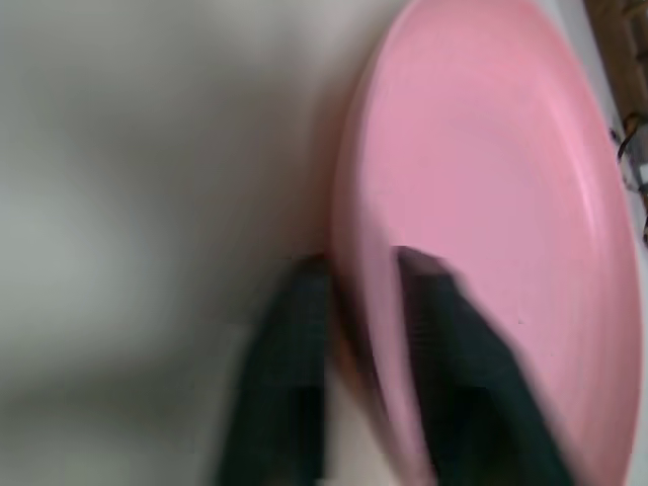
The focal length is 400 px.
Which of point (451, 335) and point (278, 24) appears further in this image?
point (278, 24)

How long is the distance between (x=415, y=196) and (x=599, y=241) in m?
0.141

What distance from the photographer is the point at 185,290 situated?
0.282ft

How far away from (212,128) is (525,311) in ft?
0.487

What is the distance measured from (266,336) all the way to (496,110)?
0.155 m

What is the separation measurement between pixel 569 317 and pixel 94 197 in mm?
202

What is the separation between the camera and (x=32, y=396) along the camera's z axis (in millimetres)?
70

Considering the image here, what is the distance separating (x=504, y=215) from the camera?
0.560 feet

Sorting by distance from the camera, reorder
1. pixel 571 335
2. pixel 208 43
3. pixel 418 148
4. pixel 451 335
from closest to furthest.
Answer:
pixel 451 335 → pixel 208 43 → pixel 418 148 → pixel 571 335

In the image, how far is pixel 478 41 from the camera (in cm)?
16.0

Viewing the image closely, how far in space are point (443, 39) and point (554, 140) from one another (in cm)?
9.1

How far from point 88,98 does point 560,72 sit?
20.4 cm

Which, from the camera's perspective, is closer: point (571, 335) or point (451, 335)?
point (451, 335)

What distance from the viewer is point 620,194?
0.691 ft

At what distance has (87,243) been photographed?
0.251 feet

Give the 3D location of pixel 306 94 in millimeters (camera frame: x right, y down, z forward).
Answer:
(-4, -43, 116)

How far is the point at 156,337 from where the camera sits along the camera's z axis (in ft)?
0.266

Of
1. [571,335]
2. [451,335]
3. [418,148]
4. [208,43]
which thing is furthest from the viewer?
[571,335]

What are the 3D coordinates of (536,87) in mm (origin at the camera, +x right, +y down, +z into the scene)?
(103, -73, 186)

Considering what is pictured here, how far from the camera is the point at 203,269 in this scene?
0.089 meters

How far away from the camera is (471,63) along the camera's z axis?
0.161m

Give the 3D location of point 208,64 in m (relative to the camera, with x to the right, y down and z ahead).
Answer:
(-0.027, -0.044, 0.098)

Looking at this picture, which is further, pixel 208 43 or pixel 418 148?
pixel 418 148
